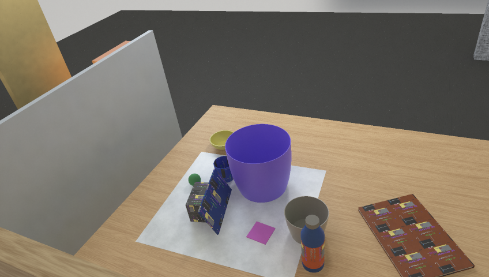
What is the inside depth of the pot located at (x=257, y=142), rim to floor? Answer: 6 inches
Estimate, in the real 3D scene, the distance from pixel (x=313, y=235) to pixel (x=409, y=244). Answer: 10 inches
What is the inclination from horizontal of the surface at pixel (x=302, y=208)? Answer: 80°
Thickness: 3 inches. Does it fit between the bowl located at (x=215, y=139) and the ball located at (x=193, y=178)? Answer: yes
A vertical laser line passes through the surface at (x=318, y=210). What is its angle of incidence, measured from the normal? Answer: 80°
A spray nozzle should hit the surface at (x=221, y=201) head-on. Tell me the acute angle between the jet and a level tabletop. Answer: 24°
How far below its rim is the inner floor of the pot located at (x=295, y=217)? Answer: 3 inches
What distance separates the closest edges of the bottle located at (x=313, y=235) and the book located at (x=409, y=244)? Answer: 6 inches
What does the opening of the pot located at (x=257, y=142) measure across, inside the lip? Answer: 7 inches
